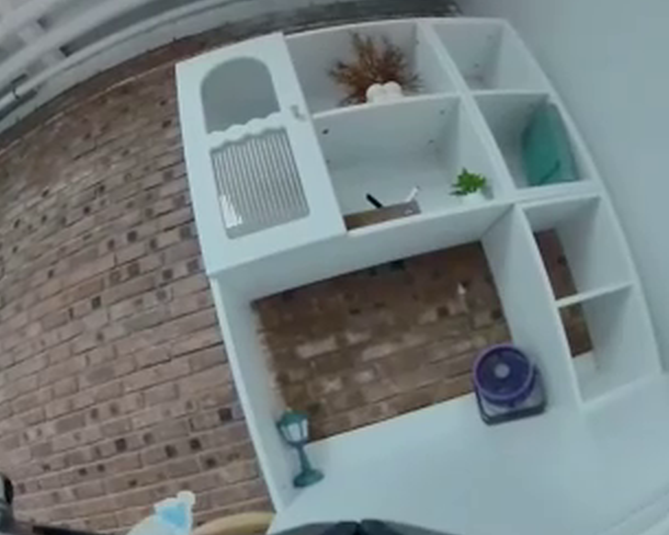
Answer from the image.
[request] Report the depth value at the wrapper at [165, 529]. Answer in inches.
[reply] 7
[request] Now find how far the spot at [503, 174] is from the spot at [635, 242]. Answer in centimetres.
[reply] 42
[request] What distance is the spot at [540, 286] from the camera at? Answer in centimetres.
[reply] 68
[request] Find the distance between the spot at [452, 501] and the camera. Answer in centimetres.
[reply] 40
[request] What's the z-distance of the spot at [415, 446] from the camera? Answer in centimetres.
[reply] 73
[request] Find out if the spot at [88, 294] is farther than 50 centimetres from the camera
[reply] yes
